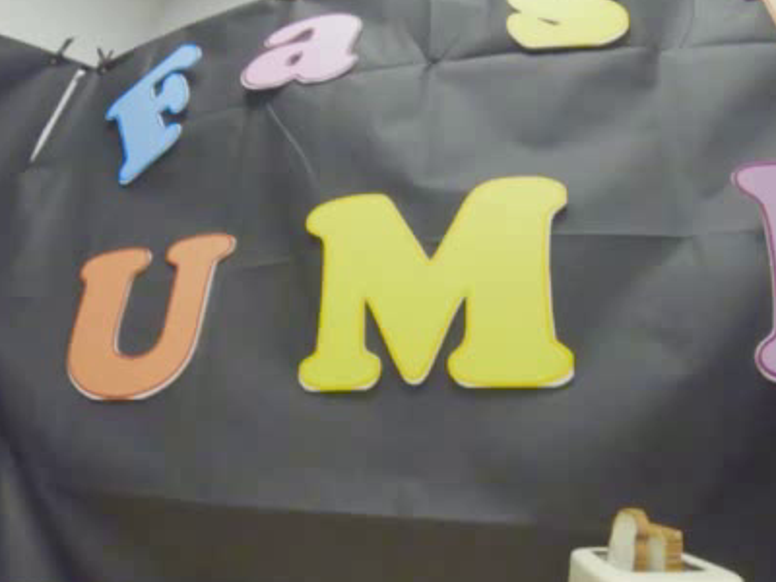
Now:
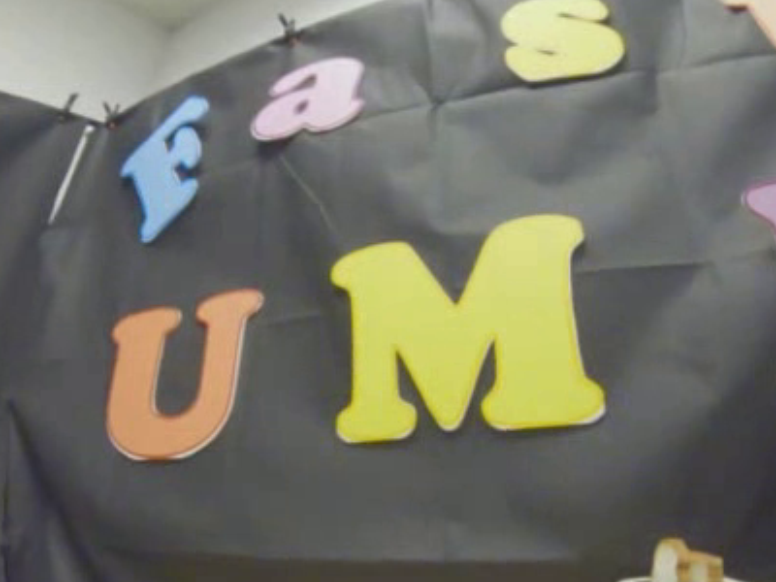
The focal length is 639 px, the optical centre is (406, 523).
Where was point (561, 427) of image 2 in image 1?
[528, 389]
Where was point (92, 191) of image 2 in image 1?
[75, 132]
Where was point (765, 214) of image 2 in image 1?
[755, 194]
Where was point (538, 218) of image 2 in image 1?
[522, 179]
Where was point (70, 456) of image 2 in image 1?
[28, 393]
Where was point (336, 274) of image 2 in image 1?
[311, 222]
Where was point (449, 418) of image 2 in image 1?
[414, 372]
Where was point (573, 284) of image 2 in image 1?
[551, 246]
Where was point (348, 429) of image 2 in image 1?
[310, 378]
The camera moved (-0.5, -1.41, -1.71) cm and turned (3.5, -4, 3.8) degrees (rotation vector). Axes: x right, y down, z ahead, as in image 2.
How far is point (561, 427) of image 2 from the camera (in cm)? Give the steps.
Same point in image 1: (528, 389)
Lens distortion: too large to triangulate
Depth ≈ 71.6 cm
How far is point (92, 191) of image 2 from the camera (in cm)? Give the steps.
Same point in image 1: (75, 132)
Lens distortion: too large to triangulate
Depth ≈ 111.3 cm
